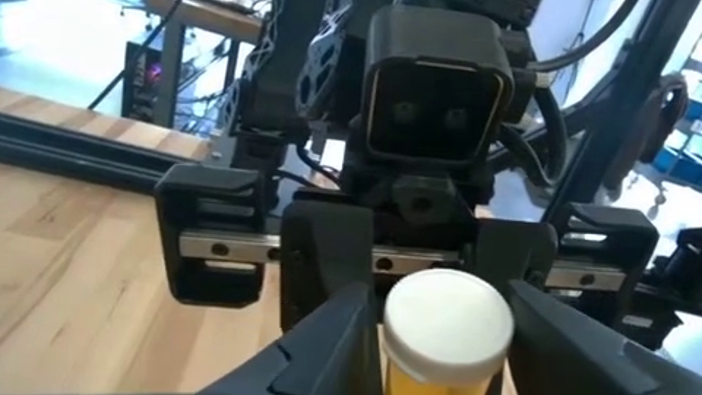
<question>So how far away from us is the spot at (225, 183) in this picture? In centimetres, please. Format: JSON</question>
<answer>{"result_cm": 16}</answer>
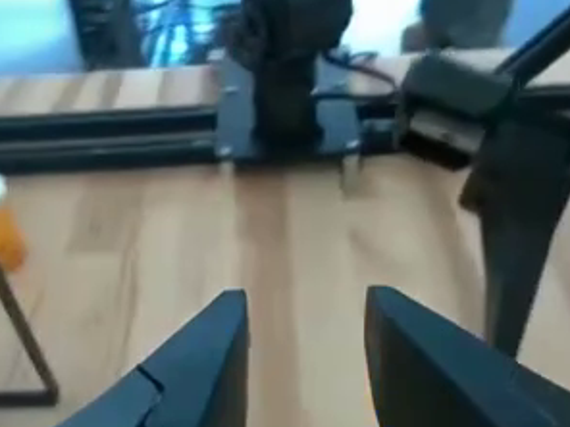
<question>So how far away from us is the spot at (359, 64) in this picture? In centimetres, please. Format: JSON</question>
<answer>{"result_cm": 63}</answer>
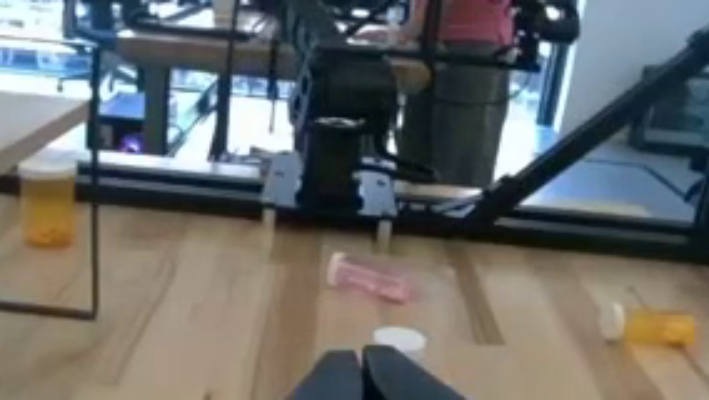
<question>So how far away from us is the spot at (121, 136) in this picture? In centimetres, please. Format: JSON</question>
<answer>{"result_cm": 259}</answer>
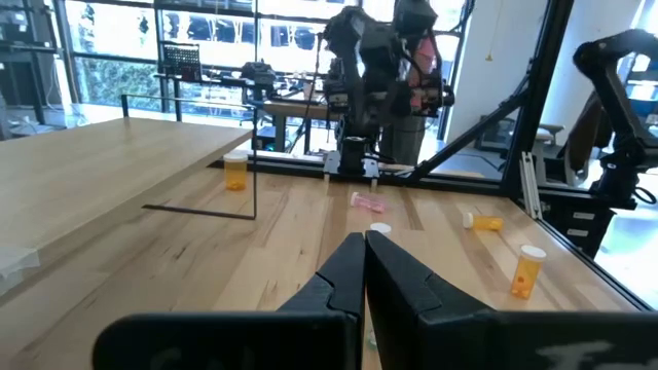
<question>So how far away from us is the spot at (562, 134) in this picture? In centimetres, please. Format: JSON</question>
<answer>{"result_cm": 253}</answer>
